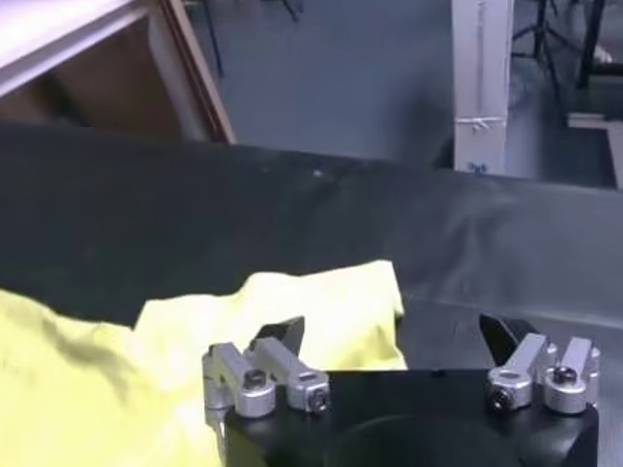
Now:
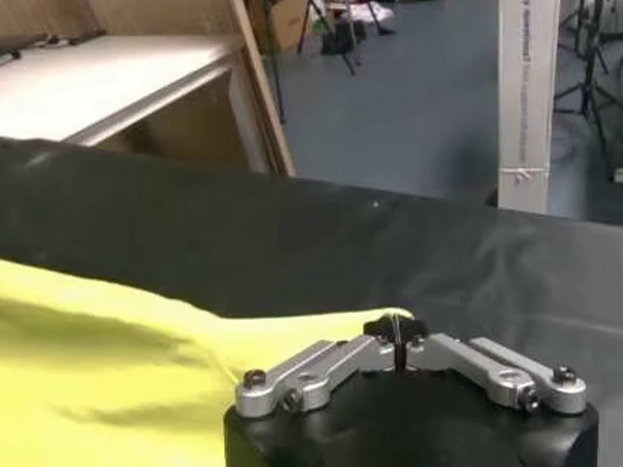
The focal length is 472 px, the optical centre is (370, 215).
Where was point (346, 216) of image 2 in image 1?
[283, 190]
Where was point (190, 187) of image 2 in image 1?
[90, 161]
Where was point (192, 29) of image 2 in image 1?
out of view
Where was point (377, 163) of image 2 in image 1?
[326, 116]
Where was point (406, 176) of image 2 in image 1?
[357, 129]
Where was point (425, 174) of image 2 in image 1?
[376, 128]
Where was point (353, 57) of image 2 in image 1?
[294, 2]
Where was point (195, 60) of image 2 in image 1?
[101, 4]
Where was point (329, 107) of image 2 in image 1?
[271, 57]
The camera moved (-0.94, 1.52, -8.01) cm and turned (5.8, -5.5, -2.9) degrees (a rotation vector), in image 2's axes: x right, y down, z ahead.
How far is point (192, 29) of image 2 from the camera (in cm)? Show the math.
In image 1: out of view, so can't triangulate
Estimated depth ≈ 149.5 cm
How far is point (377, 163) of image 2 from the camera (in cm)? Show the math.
In image 1: (326, 116)
Lens distortion: small
With the camera's turn undone = (326, 116) rotated by (-5.8, 5.5, 2.9) degrees = (376, 164)
Disparity in x = 376 - 377 = -1 px, too small to triangulate
Estimated depth ≈ 221.3 cm
